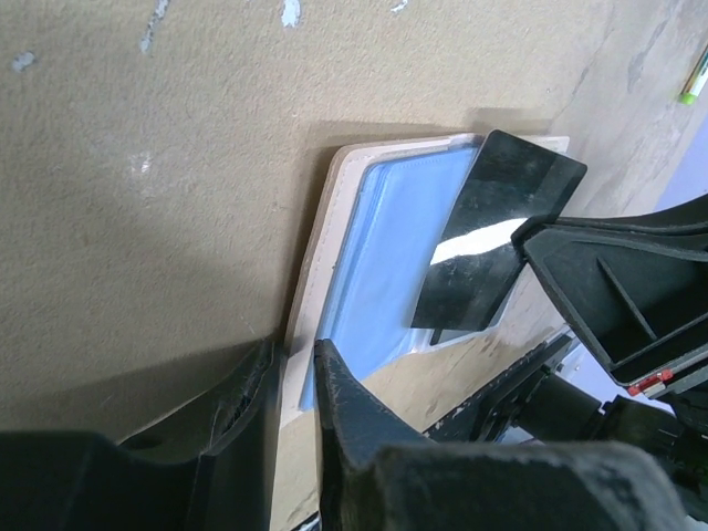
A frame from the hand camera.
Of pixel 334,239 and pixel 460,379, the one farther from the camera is pixel 460,379.
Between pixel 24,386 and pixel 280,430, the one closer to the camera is pixel 24,386.
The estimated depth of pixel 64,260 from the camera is 9 centimeters.
